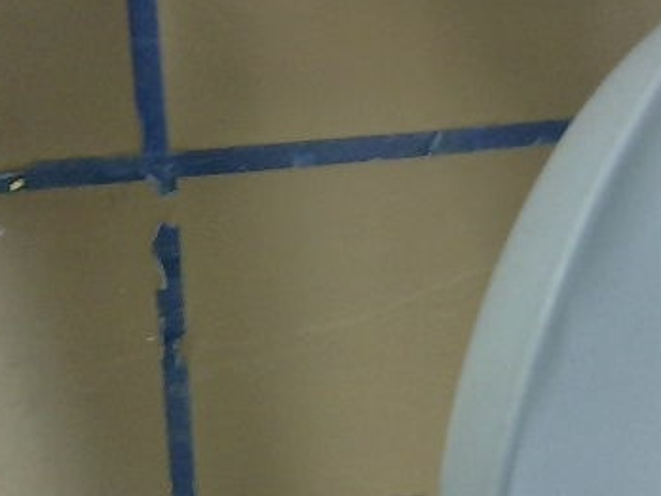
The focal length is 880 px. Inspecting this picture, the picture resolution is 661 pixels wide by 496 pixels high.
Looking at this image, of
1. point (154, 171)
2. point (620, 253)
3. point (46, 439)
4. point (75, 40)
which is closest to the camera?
point (620, 253)

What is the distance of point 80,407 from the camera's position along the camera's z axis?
0.341 metres

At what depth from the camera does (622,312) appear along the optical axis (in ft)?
0.602

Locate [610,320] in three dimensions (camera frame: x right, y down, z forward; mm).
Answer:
(59, 15, 183)

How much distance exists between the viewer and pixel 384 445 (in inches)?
14.99

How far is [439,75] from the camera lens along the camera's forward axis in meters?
0.334

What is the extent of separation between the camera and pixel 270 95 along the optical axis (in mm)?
321

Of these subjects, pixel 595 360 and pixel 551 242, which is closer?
pixel 551 242

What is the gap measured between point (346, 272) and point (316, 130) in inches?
2.32

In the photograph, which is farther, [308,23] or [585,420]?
[308,23]

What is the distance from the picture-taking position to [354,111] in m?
0.330

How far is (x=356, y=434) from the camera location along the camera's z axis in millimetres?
376

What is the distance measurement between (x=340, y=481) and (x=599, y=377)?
21.4 centimetres

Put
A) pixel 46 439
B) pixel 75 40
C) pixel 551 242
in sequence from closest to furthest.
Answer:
pixel 551 242 < pixel 75 40 < pixel 46 439

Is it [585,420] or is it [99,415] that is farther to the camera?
[99,415]

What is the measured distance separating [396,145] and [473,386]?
0.215 meters

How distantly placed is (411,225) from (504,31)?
0.273 feet

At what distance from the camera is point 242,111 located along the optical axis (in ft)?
1.052

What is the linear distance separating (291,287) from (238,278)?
0.021 m

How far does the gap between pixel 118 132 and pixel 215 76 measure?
39mm

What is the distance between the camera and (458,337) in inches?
14.66

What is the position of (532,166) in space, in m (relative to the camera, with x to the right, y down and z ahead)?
(0.082, -0.033, 0.355)

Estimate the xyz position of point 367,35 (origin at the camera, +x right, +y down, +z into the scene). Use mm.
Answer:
(14, -78, 323)
